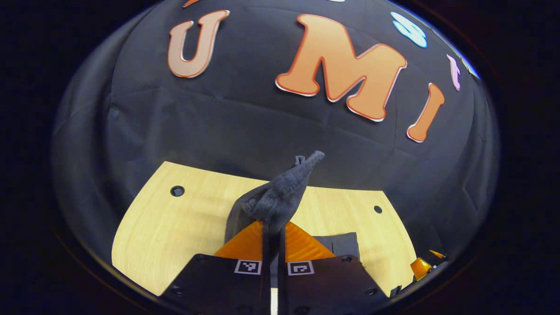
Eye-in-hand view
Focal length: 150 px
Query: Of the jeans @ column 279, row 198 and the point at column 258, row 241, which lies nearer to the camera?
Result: Going with the point at column 258, row 241.
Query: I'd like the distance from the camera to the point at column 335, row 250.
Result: Around 35.4 cm.
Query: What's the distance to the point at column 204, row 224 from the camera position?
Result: Roughly 37.3 cm from the viewpoint.
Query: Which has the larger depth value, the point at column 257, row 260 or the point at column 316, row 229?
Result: The point at column 316, row 229 is farther.
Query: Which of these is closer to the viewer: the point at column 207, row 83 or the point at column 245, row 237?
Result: The point at column 245, row 237 is the nearer one.
